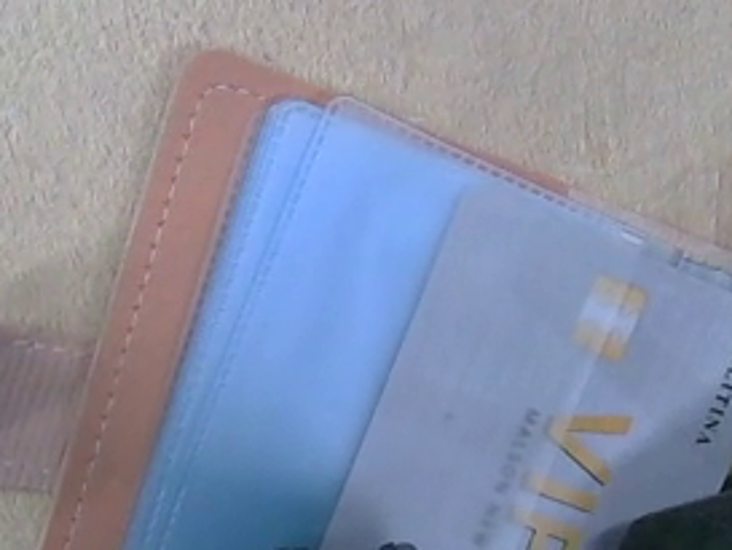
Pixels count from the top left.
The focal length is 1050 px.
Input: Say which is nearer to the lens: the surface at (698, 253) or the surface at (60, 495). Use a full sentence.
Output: Comparing how far the surface at (698, 253) and the surface at (60, 495) are from the camera, the nearer is the surface at (60, 495).
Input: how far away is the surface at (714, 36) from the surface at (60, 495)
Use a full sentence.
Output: The straight-line distance between the surface at (60, 495) and the surface at (714, 36) is 12.0 centimeters.
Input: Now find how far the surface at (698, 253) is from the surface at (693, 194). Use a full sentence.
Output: Measured in 3D, the distance from the surface at (693, 194) to the surface at (698, 253) is 1.0 centimeters.
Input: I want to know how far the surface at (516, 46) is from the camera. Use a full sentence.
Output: The surface at (516, 46) sits 15.7 centimeters from the camera.
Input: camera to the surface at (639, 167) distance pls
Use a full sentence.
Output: The camera is separated from the surface at (639, 167) by 16.4 centimeters.
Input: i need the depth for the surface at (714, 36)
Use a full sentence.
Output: The camera depth at the surface at (714, 36) is 16.6 centimeters.
